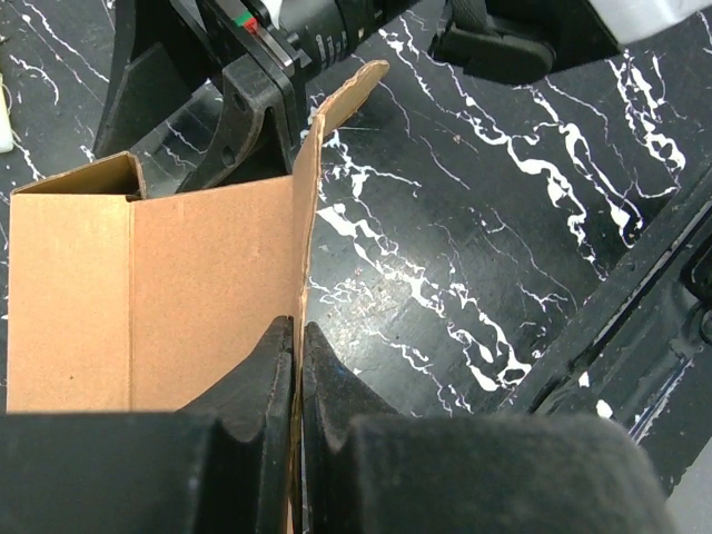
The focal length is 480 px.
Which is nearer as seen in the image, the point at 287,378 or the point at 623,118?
the point at 287,378

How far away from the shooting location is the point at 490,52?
0.23 meters

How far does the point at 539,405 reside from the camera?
38.0 centimetres

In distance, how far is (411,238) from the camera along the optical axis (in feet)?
1.16

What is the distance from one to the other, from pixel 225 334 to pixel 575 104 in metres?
0.36

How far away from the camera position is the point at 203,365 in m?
0.17

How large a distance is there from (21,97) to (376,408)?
31.6cm

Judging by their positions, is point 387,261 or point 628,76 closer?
point 387,261

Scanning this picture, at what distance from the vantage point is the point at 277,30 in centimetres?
18.3

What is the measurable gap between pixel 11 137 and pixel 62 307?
0.15 metres

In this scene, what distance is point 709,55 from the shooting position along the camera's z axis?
45.9cm

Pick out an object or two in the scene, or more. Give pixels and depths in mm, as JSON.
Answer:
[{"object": "paper box", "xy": [175, 300], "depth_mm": 180}]

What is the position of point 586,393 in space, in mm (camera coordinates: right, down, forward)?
(178, 98, 391)

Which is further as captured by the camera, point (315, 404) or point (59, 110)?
point (59, 110)

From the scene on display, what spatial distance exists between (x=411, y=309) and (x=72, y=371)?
22.3 cm

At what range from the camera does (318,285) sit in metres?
0.33

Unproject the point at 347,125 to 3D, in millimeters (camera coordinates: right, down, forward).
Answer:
(-7, -101, 344)

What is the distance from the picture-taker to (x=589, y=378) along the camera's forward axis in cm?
39.3
